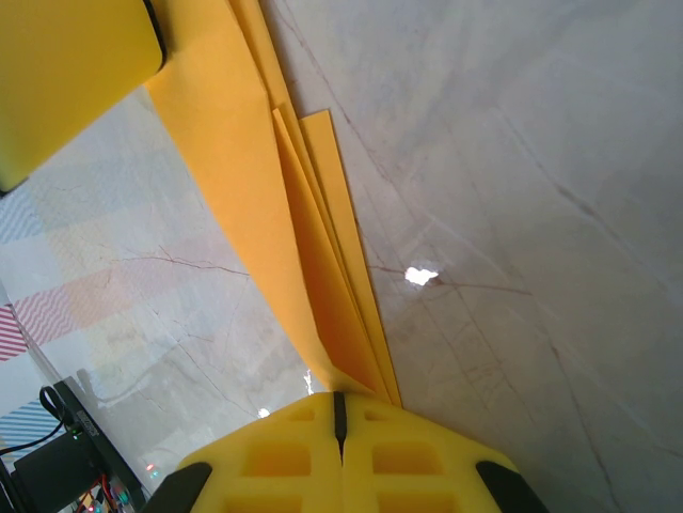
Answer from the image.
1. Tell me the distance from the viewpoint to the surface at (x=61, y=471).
approx. 15.3 inches
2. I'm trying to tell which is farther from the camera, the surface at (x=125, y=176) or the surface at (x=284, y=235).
the surface at (x=125, y=176)
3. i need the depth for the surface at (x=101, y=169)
approx. 5.8 inches
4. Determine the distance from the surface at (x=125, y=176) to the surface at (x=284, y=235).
approx. 3.2 inches
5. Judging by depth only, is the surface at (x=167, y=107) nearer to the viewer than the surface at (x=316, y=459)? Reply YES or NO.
NO
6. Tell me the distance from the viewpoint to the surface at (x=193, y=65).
approx. 3.2 inches
